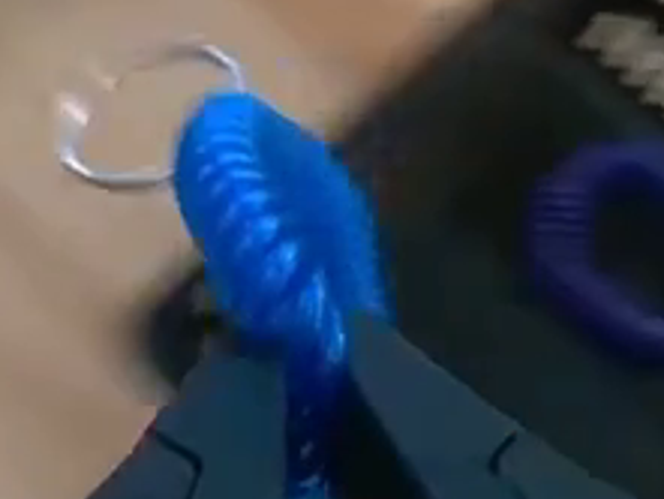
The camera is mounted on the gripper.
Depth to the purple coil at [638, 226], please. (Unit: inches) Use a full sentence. The distance from the camera to the purple coil at [638, 226] is 9.3 in.
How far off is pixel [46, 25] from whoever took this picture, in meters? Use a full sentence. Pixel [46, 25] lies at roughly 0.232 m from the camera.
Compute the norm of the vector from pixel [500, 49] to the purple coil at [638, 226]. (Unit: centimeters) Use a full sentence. Measured in 3D, the distance from pixel [500, 49] to the purple coil at [638, 226] is 5.6 cm.
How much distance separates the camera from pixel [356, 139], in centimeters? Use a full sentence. The estimated depth of pixel [356, 139] from the camera is 18.6 cm.
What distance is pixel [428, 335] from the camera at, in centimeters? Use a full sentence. The range from the camera to pixel [428, 335] is 22.1 cm.
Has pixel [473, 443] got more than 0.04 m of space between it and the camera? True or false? True
